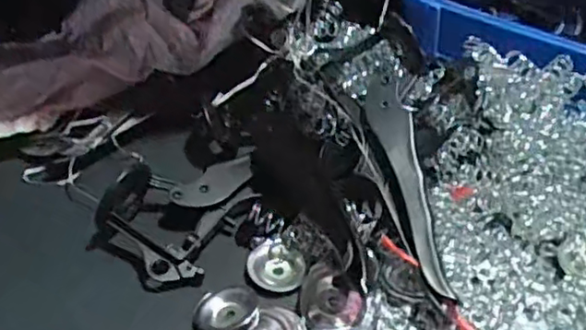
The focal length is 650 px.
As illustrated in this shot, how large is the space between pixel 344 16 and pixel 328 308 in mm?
225

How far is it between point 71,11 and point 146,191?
0.144 meters

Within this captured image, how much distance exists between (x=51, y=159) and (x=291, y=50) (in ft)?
0.558

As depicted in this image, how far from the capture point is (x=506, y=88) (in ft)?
1.280

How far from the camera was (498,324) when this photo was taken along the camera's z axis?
1.087 ft

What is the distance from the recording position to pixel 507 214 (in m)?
0.364

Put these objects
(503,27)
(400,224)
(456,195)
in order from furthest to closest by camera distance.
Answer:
(503,27) > (456,195) > (400,224)

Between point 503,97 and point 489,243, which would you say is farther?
point 503,97

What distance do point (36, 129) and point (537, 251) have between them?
32.4 centimetres

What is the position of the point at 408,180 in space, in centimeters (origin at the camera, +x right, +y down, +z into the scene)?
(6.1, 0.8, 34.2)

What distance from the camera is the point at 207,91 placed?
446 mm

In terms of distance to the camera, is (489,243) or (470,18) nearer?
(489,243)

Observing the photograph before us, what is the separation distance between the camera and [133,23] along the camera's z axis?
43.8cm

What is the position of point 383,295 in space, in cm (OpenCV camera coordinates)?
(4.8, 7.0, 34.4)

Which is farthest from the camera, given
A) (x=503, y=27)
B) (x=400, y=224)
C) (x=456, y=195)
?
(x=503, y=27)

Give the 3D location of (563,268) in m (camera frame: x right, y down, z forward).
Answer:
(0.147, 0.057, 0.350)

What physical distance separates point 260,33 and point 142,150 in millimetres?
113

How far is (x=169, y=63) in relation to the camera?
0.442 meters

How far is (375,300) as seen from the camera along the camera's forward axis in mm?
341

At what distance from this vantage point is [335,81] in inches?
15.23

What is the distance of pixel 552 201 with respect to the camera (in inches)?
14.46

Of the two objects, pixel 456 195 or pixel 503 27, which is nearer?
pixel 456 195
